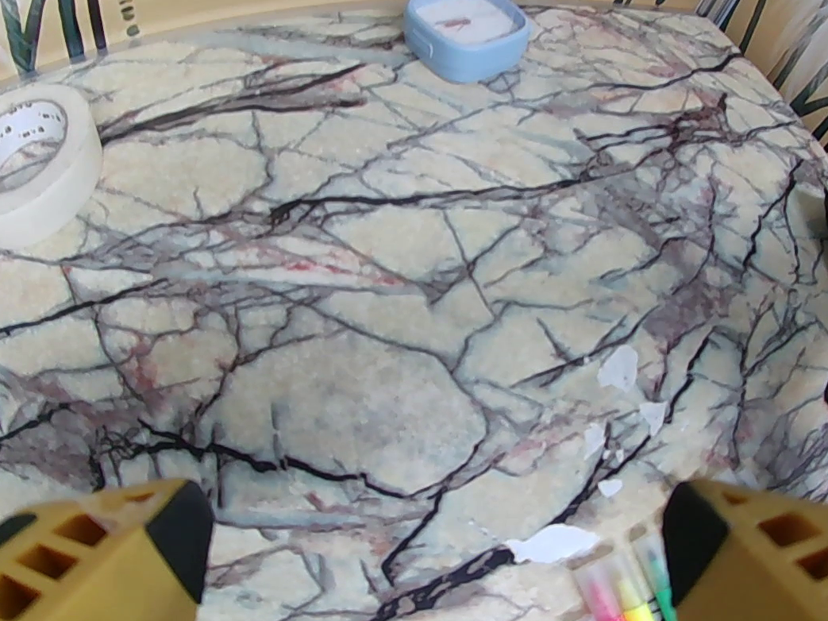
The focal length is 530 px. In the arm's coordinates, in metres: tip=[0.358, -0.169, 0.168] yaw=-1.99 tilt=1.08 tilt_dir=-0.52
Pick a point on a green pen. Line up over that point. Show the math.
Green pen: at (649, 550)
Spot straight below the gripper: (353, 542)
Gap right in the picture ≈ 0.160 m
Gap up in the picture ≈ -0.016 m
Picture right, in the arm's axes = (cos(yaw), sin(yaw)) = (cos(-1.99), sin(-1.99)) = (-0.407, -0.913)
Picture up, in the arm's axes = (-sin(yaw), cos(yaw)) = (0.913, -0.407)
Move = gap right × picture right + gap up × picture up = 0.160 × (-0.407, -0.913) + (-0.016) × (0.913, -0.407) = (-0.080, -0.140) m
Target = tip + move = (0.358, -0.169) + (-0.080, -0.140) = (0.278, -0.309) m
Length of the move = √((-0.080)² + (-0.140)²) = 0.161 m
Lined up already (within 0.02 m)? 0.161 ≥ 0.02, so no
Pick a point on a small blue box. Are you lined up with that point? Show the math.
Small blue box: at (456, 31)
Spot straight below the gripper: (353, 542)
Gap right in the picture ≈ 0.056 m
Gap up in the picture ≈ 0.359 m
Picture right, in the arm's axes = (cos(yaw), sin(yaw)) = (cos(-1.99), sin(-1.99)) = (-0.407, -0.913)
Picture up, in the arm's axes = (-sin(yaw), cos(yaw)) = (0.913, -0.407)
Move = gap right × picture right + gap up × picture up = 0.056 × (-0.407, -0.913) + 0.359 × (0.913, -0.407) = (0.305, -0.197) m
Target = tip + move = (0.358, -0.169) + (0.305, -0.197) = (0.663, -0.366) m
Length of the move = √(0.305² + (-0.197)²) = 0.363 m
Lined up (within 0.02 m)? 0.363 ≥ 0.02, so no
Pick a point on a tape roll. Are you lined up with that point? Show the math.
Tape roll: at (39, 113)
Spot straight below the gripper: (353, 542)
Gap right in the picture ≈ -0.244 m
Gap up in the picture ≈ 0.230 m
Picture right, in the arm's axes = (cos(yaw), sin(yaw)) = (cos(-1.99), sin(-1.99)) = (-0.407, -0.913)
Picture up, in the arm's axes = (-sin(yaw), cos(yaw)) = (0.913, -0.407)
Move = gap right × picture right + gap up × picture up = -0.244 × (-0.407, -0.913) + 0.230 × (0.913, -0.407) = (0.309, 0.129) m
Target = tip + move = (0.358, -0.169) + (0.309, 0.129) = (0.667, -0.040) m
Length of the move = √(0.309² + 0.129²) = 0.335 m
Lined up (within 0.02 m)? 0.335 ≥ 0.02, so no
